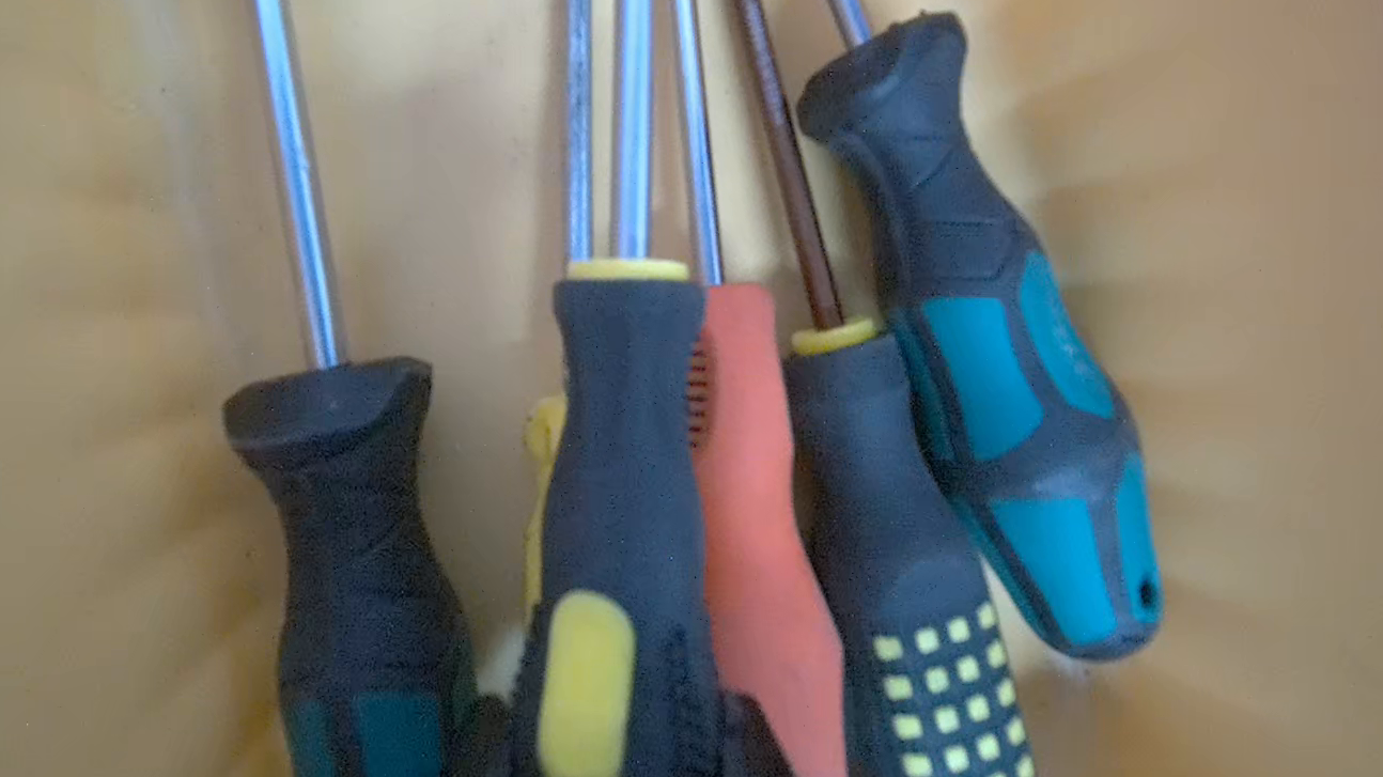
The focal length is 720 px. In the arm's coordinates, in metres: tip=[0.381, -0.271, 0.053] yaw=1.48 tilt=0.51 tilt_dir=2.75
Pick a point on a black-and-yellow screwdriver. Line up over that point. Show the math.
Black-and-yellow screwdriver: at (621, 493)
Spot straight below the gripper: (608, 704)
Offset right in the picture ~ 0.000 m
Offset up in the picture ~ 0.028 m
Picture right, in the arm's axes = (cos(yaw), sin(yaw)) = (cos(1.48), sin(1.48)) = (0.091, 0.996)
Picture up, in the arm's axes = (-sin(yaw), cos(yaw)) = (-0.996, 0.091)
Move = offset right * picture right + offset up * picture up = 0.000 * (0.091, 0.996) + 0.028 * (-0.996, 0.091) = (-0.028, 0.003) m
New position = tip + move = (0.381, -0.271) + (-0.028, 0.003) = (0.353, -0.268) m
Distance to move = sqrt((-0.028)**2 + 0.003**2) = 0.028 m
Lined up already (within 0.02 m)? 0.028 >= 0.02, so no
